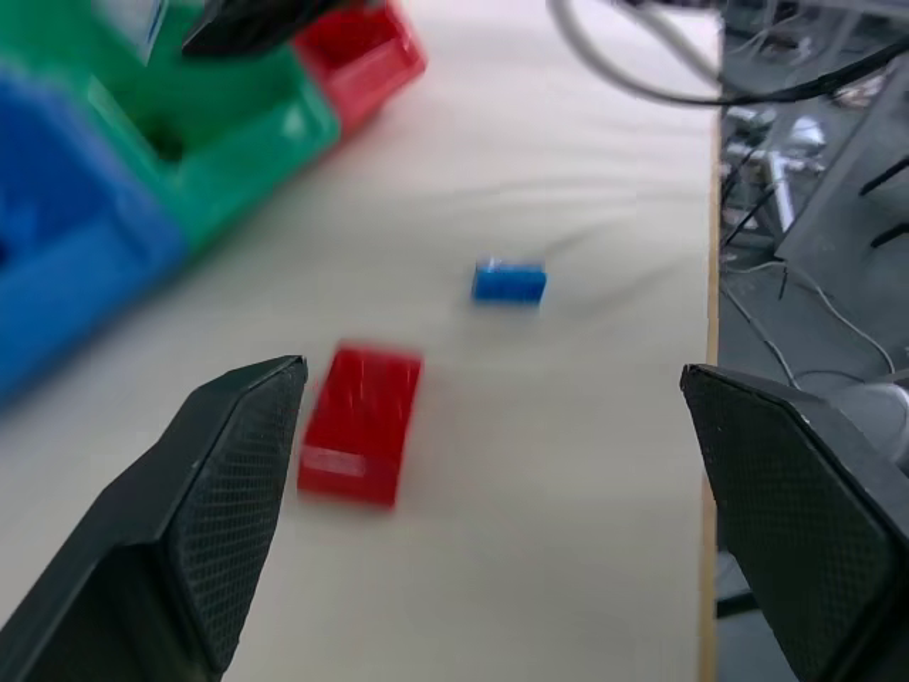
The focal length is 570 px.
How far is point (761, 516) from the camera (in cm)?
7.7
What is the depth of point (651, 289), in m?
0.269
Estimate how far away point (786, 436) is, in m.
0.071
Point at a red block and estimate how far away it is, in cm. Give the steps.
Pixel: (361, 422)
Opposite edges: (343, 497), (373, 348)
Size in pixels = √((373 − 343)² + (497 − 348)²) = 152 px
True size ≈ 5.2 cm
Distance from the camera = focal length × true size / size in pixels = 570 × 5.2 / 152 = 19.5 cm
